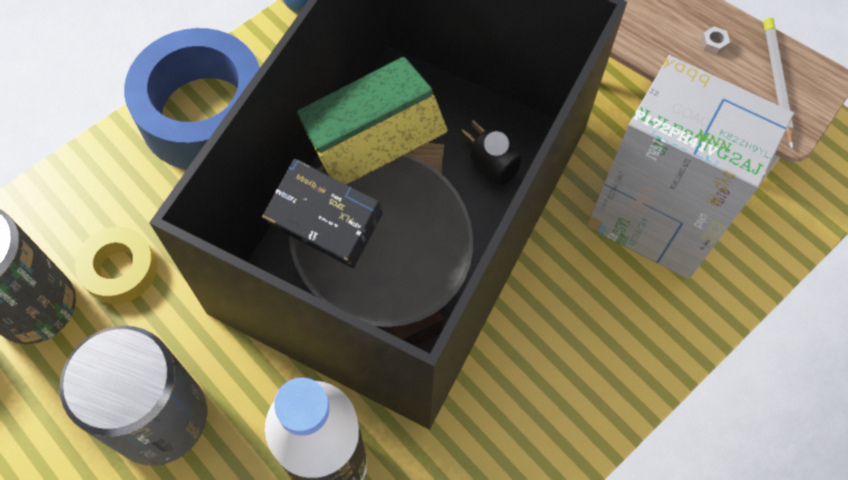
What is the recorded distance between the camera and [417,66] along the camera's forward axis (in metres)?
0.809

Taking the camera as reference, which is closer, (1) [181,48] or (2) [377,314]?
(2) [377,314]

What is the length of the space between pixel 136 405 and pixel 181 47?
330 millimetres

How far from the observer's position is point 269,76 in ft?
2.011

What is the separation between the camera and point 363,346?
1.839ft

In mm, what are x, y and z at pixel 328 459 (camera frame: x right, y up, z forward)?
(-57, -131, 535)

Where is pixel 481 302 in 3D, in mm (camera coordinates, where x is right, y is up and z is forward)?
(39, -43, 613)

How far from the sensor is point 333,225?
1.943ft

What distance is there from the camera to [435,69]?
808 millimetres

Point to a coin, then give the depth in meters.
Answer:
(496, 143), 0.730 meters

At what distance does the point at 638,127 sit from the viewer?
0.598m

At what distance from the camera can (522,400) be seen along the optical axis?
2.250ft

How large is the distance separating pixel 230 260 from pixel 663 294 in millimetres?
359

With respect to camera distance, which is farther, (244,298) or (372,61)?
(372,61)

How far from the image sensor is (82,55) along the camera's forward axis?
194.5 centimetres

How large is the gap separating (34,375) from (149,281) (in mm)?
111

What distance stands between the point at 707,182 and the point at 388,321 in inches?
9.53

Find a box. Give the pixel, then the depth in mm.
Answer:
(687, 166), 603 mm

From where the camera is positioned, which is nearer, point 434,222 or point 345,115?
point 345,115
